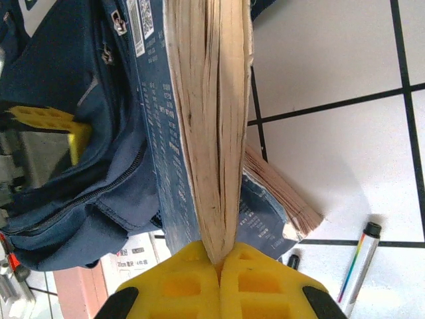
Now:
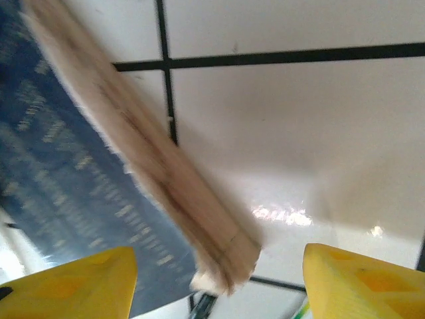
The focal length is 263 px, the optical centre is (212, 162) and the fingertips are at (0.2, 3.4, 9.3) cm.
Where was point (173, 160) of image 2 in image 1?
[264, 164]
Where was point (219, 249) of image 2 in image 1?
[296, 210]
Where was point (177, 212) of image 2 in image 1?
[271, 190]
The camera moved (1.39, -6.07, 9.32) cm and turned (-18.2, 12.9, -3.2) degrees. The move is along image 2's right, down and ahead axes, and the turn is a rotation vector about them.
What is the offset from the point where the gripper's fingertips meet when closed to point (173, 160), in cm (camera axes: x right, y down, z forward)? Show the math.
In image 1: (264, 164)
Lens distortion: small
With the camera's turn undone = (264, 164) rotated by (18.2, -12.9, 3.2) degrees = (207, 80)
Shift in y = 80 - 160 = -80 px
Pixels from centre = 80 - 162 = -82 px
Depth = (focal length * move down - pixels from centre * move ahead) / shift = (263 * (-6.07) - (-82) * 9.32) / (-80) = (-1596.41 - (-764.24)) / (-80) = -832.17 / (-80) = 10.4 cm
Right of the camera = (x - centre x) * depth / focal length = (173 - 212) * 10.4 / 263 = -1.5 cm
Down from the camera = (y - centre y) * depth / focal length = (160 - 162) * 10.4 / 263 = -0.1 cm
From the fingertips = (right, down, depth) - fingertips = (-1.5, -0.1, 10.4) - (0.2, 3.4, 9.3) = (-1.7, -3.5, 1.1) cm
If I closed now, would that point be between the fingertips? no
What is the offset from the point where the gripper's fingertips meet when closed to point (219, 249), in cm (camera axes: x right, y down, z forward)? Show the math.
In image 1: (296, 210)
Lens distortion: small
With the camera's turn undone = (296, 210) rotated by (18.2, -12.9, 3.2) degrees = (233, 128)
Shift in y = 128 - 249 = -121 px
Pixels from centre = 128 - 162 = -34 px
Depth = (focal length * move down - pixels from centre * move ahead) / shift = (263 * (-6.07) - (-34) * 9.32) / (-121) = (-1596.41 - (-316.88)) / (-121) = -1279.53 / (-121) = 10.6 cm
Right of the camera = (x - centre x) * depth / focal length = (219 - 212) * 10.6 / 263 = 0.3 cm
Down from the camera = (y - centre y) * depth / focal length = (249 - 162) * 10.6 / 263 = 3.5 cm
From the fingertips = (right, down, depth) - fingertips = (0.3, 3.5, 10.6) - (0.2, 3.4, 9.3) = (0.1, 0.1, 1.3) cm
If I closed now, would that point be between the fingertips? maybe
